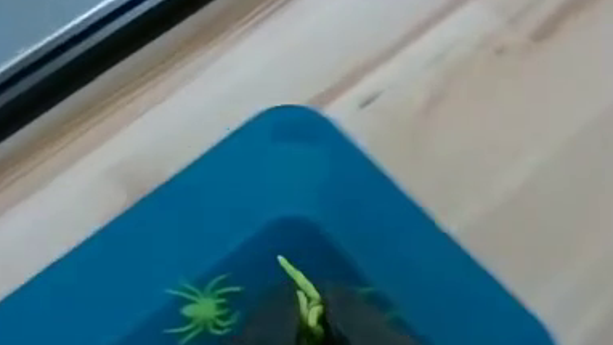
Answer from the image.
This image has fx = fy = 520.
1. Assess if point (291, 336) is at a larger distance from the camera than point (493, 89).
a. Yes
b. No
b
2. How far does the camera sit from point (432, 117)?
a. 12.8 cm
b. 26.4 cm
b
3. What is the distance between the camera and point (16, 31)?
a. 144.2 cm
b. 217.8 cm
a
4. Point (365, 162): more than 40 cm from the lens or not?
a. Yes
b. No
b
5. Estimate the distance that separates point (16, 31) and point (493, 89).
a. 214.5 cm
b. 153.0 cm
b
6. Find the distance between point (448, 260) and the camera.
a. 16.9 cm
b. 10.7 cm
a
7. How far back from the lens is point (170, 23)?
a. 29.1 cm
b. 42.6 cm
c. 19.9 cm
a
